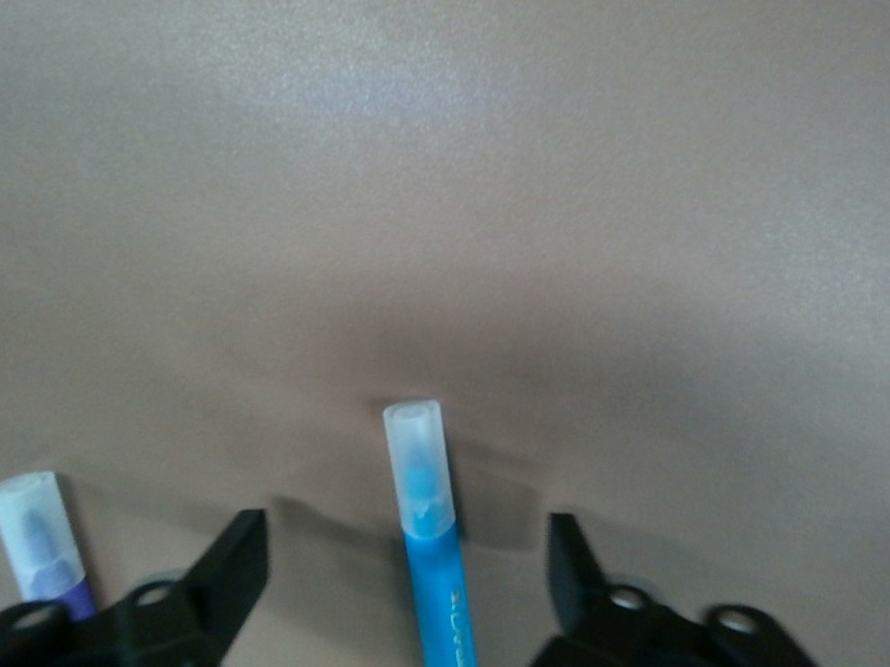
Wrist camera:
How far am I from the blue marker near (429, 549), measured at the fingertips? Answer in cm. 1.4 centimeters.
